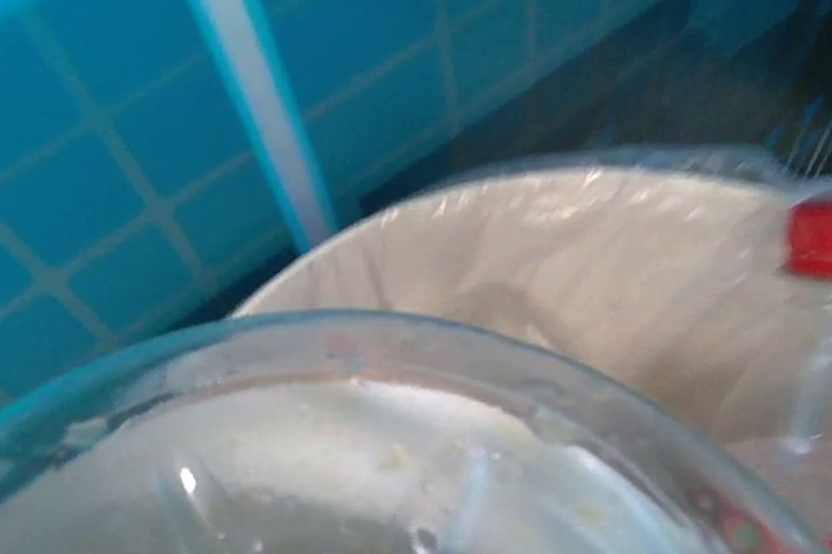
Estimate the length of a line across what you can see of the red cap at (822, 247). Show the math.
Real size ≈ 2.0 cm
Edge pixels: (821, 279), (825, 200)
Size in pixels = sqrt((825 - 821)^2 + (279 - 200)^2) = 79 px
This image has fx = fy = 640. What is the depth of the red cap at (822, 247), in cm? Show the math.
Distance from the camera = focal length * real size / size in pixels = 640 * 2.0 / 79 = 16.2 cm
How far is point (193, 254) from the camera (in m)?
0.21
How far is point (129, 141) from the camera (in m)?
0.17
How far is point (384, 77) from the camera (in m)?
0.20
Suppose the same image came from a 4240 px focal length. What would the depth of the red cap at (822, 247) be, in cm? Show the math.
Distance from the camera = focal length * real size / size in pixels = 4240 * 2.0 / 79 = 107.3 cm
